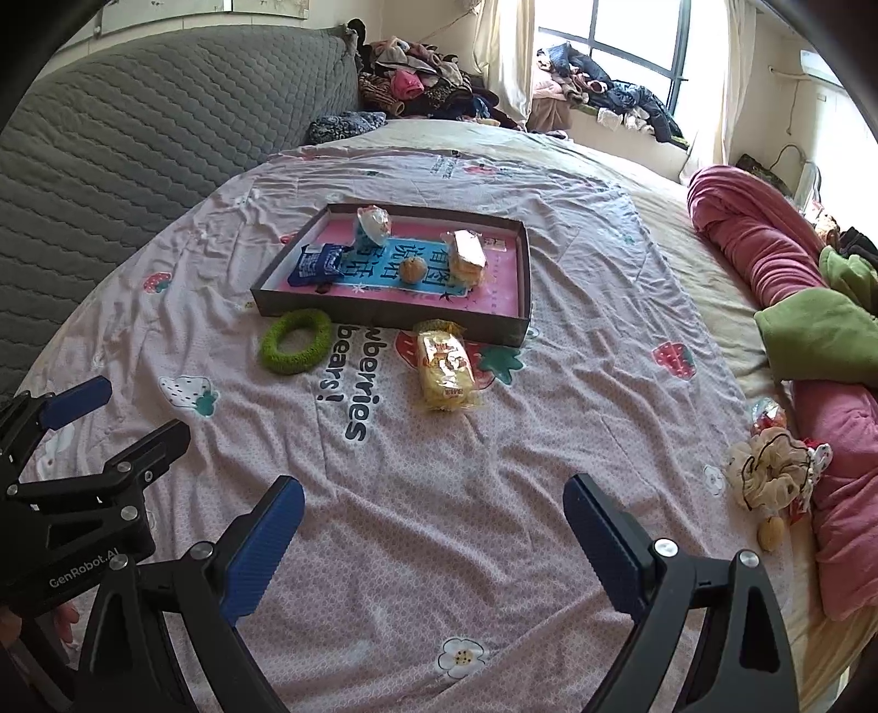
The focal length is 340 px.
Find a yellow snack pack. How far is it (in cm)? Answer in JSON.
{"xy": [443, 362], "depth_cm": 27.4}
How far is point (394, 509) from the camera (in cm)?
21.6
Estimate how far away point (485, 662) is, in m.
0.153
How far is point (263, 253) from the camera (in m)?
0.428
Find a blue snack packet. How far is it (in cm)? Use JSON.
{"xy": [315, 268], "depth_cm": 36.8}
